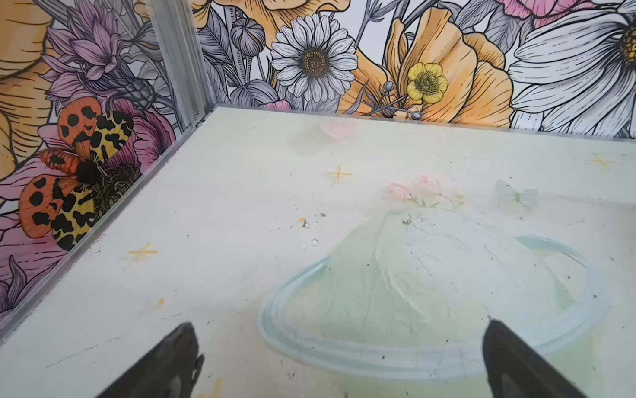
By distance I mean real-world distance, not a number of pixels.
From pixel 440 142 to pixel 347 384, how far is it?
0.952ft

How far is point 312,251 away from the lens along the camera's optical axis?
0.259 m

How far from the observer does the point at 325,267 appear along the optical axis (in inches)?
9.73

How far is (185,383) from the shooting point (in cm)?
9.5

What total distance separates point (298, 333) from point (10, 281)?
25.8 cm

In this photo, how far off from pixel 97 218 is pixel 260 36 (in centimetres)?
29.5

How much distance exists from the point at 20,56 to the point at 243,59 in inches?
9.64

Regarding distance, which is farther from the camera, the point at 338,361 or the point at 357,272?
the point at 357,272

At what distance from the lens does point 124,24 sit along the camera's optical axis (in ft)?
1.137

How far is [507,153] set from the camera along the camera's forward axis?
349 mm

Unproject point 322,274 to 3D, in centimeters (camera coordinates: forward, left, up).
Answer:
(24.2, -0.4, -5.7)

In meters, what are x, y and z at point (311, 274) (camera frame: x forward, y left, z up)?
(0.243, 0.005, -0.057)

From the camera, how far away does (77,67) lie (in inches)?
11.93

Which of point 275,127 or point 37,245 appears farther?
point 275,127

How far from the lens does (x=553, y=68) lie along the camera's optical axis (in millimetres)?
355

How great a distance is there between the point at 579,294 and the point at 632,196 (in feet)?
0.555

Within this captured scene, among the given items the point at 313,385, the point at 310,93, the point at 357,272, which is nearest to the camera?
the point at 313,385

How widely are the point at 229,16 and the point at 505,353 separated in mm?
463

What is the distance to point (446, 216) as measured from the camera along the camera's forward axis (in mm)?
280

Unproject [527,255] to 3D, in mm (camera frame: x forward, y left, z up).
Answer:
(245, -185, -46)

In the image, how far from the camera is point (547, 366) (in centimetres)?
7.1

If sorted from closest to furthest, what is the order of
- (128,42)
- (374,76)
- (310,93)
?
1. (128,42)
2. (374,76)
3. (310,93)

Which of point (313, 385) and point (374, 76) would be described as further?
point (374, 76)
